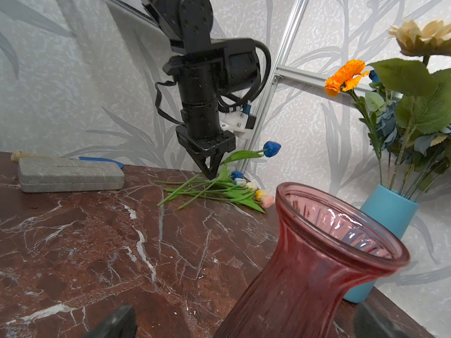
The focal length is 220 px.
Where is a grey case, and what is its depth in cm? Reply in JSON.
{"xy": [47, 174], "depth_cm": 39.0}
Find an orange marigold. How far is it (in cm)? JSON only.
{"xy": [352, 69], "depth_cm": 39.4}
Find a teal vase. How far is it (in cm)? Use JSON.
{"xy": [387, 207], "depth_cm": 39.2}
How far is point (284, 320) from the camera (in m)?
0.167
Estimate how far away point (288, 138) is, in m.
0.794
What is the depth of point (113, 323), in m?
0.080
